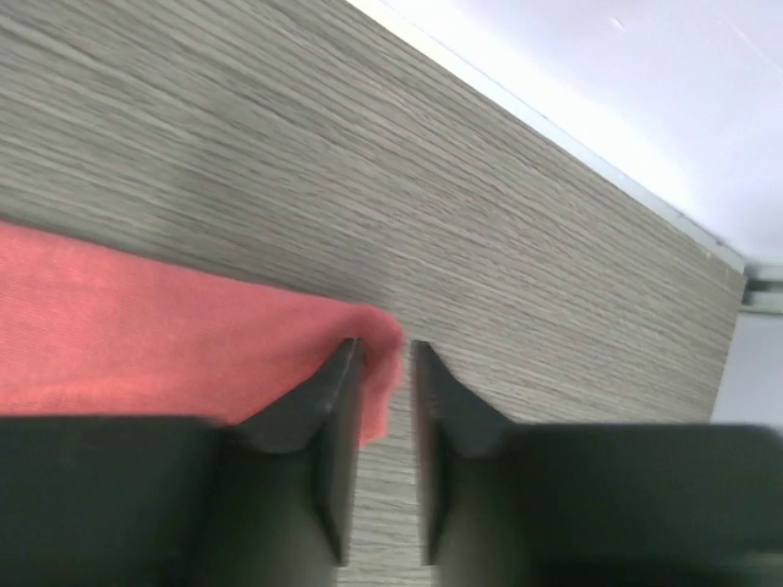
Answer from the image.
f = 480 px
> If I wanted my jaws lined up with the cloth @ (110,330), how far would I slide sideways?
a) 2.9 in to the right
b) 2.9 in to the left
b) 2.9 in to the left
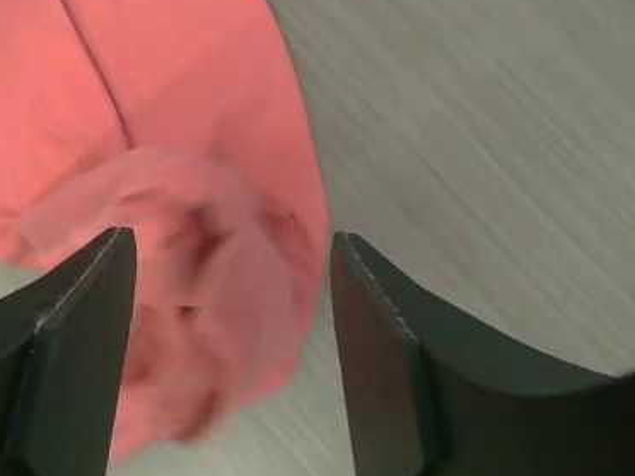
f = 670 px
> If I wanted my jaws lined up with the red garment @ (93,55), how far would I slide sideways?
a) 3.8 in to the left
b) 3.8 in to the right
a) 3.8 in to the left
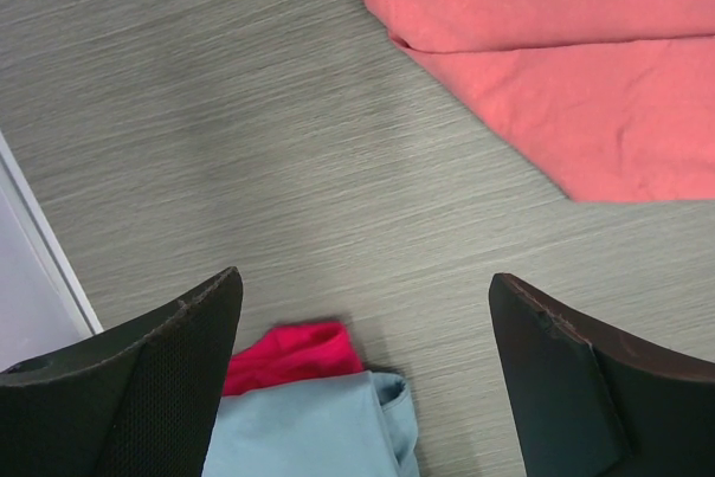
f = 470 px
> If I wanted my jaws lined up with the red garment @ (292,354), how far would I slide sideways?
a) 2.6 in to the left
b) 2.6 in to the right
a) 2.6 in to the left
